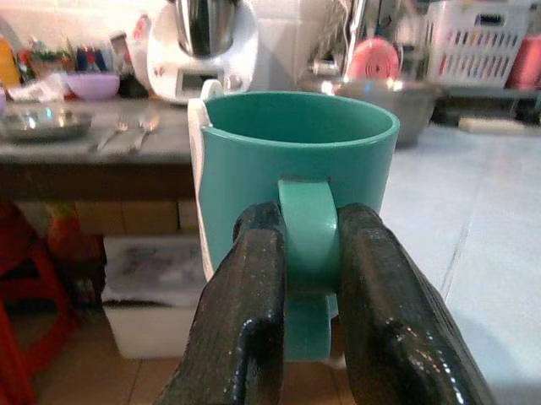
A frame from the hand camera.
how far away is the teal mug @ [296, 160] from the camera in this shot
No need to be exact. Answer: It's about 0.10 m away.
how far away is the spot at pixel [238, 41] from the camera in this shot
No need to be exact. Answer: It's about 0.93 m away.
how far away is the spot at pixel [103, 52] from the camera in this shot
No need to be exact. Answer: It's about 1.08 m away.
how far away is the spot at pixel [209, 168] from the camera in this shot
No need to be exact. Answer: It's about 0.11 m away.
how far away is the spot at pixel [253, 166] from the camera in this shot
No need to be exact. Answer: It's about 0.10 m away.
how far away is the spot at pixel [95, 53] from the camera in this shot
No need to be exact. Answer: It's about 1.05 m away.
